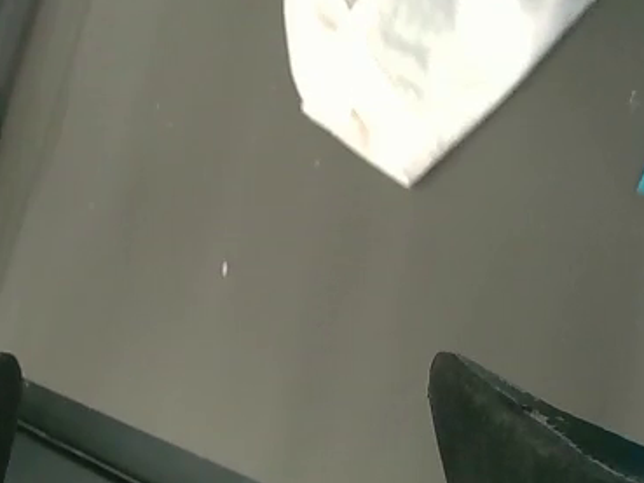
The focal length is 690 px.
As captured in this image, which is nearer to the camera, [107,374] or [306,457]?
[306,457]

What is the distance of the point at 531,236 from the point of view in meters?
0.35

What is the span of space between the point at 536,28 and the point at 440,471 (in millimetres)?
229

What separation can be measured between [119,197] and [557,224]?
0.30m

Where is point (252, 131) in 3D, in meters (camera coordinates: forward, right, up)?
(0.448, -0.046, 0.072)

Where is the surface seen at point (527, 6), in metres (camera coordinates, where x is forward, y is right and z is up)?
(0.367, 0.104, 0.120)

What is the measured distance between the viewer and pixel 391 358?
0.37 metres

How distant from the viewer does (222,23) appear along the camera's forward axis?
0.48m

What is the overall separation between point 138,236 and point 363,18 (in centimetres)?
21.4

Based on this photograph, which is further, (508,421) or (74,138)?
(74,138)

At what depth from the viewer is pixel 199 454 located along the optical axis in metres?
0.42

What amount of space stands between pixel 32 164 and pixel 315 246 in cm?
28.7

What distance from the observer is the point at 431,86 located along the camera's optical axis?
1.248 feet

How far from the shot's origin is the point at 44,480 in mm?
478

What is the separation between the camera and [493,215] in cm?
36.3

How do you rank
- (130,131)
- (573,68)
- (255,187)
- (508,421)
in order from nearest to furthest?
(508,421) < (573,68) < (255,187) < (130,131)

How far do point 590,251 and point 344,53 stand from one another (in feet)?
0.56

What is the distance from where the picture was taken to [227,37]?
0.47 meters

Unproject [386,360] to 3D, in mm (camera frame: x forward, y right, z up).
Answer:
(374, 34, -64)

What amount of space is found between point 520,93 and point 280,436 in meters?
0.23

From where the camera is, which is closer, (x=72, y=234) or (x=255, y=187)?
(x=255, y=187)

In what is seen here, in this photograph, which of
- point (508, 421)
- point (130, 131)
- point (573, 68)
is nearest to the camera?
point (508, 421)

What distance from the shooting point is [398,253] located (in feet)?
1.25
